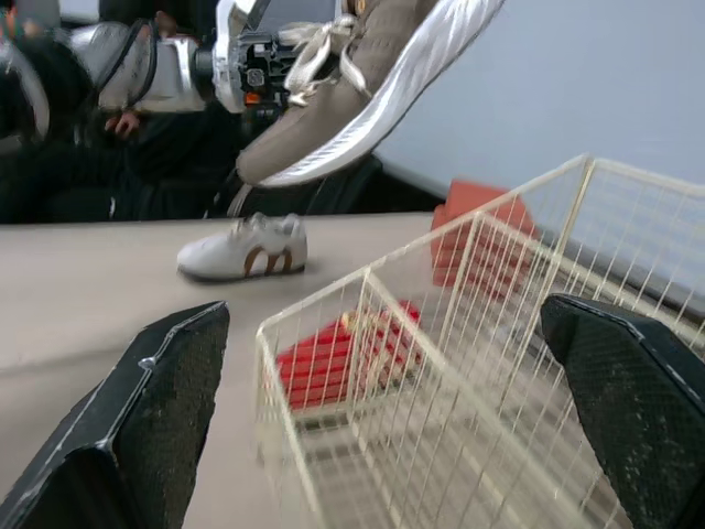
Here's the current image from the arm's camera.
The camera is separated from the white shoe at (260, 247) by 49.8 cm.
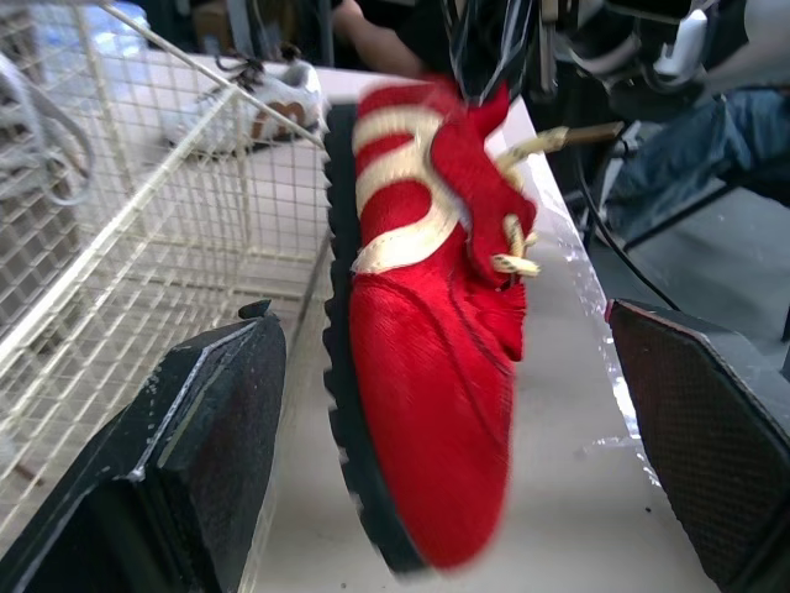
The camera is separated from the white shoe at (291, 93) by 47.2 cm.
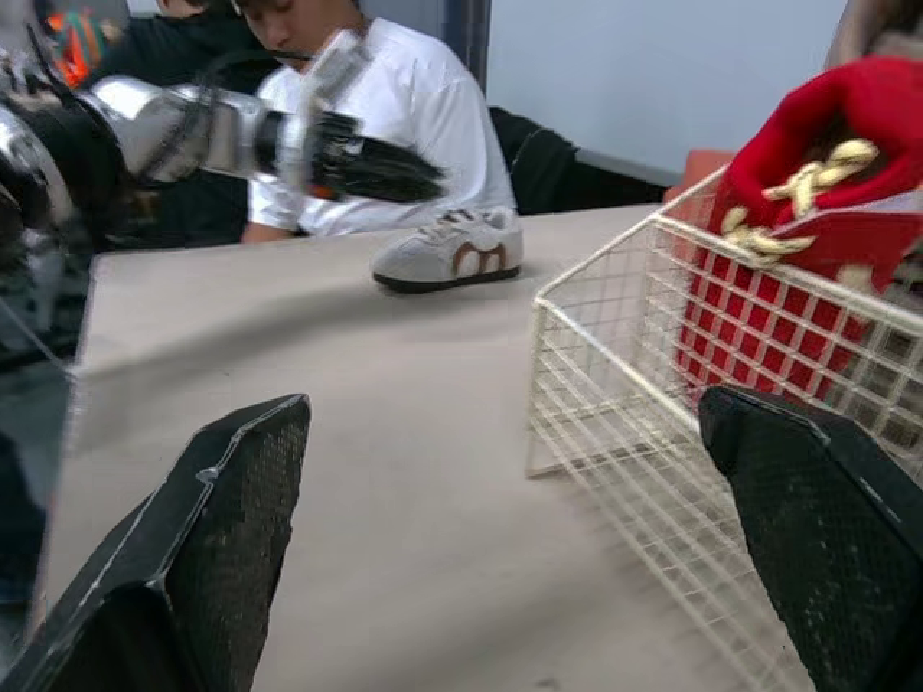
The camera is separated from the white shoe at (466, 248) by 51.9 cm.
